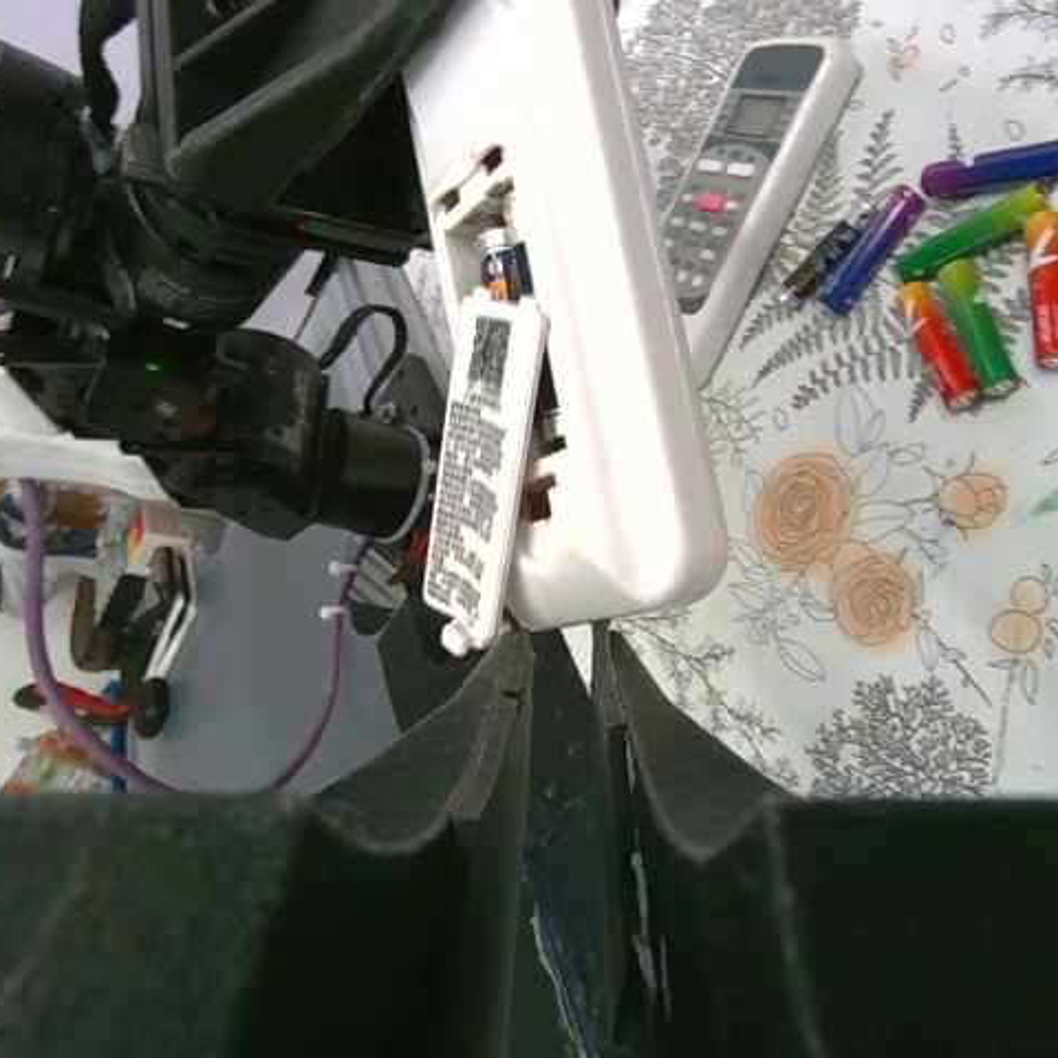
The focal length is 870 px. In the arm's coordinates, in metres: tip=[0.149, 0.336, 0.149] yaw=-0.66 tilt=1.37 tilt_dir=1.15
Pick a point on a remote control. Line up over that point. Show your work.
Remote control: pixel (792, 87)
Going straight down, the gripper lands at: (950, 736)
Error right in the picture ≈ -0.006 m
Error up in the picture ≈ 0.226 m
Picture right, in the arm's axes = (cos(yaw), sin(yaw)) = (cos(-0.66), sin(-0.66)) = (0.790, -0.613)
Picture up, in the arm's axes = (-sin(yaw), cos(yaw)) = (0.613, 0.790)
Move = error right × picture right + error up × picture up = -0.006 × (0.790, -0.613) + 0.226 × (0.613, 0.790) = (0.134, 0.182) m
Goal = tip + move = (0.149, 0.336) + (0.134, 0.182) = (0.283, 0.518) m
Distance to move = √(0.134² + 0.182²) = 0.226 m
Lined up before moving (within 0.02 m)? 0.226 ≥ 0.02, so no
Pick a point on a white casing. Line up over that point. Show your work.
White casing: pixel (516, 87)
Going straight down, the gripper lands at: (950, 736)
Error right in the picture ≈ 0.033 m, ignoring height (the point only appears left of the landing spot because of the viewpoint)
Error up in the picture ≈ 0.076 m
Picture right, in the arm's axes = (cos(yaw), sin(yaw)) = (cos(-0.66), sin(-0.66)) = (0.790, -0.613)
Picture up, in the arm's axes = (-sin(yaw), cos(yaw)) = (0.613, 0.790)
Move = error right × picture right + error up × picture up = 0.033 × (0.790, -0.613) + 0.076 × (0.613, 0.790) = (0.073, 0.040) m
Goal = tip + move = (0.149, 0.336) + (0.073, 0.040) = (0.222, 0.376) m
Distance to move = √(0.073² + 0.040²) = 0.083 m
Lined up before moving (within 0.02 m)? 0.083 ≥ 0.02, so no
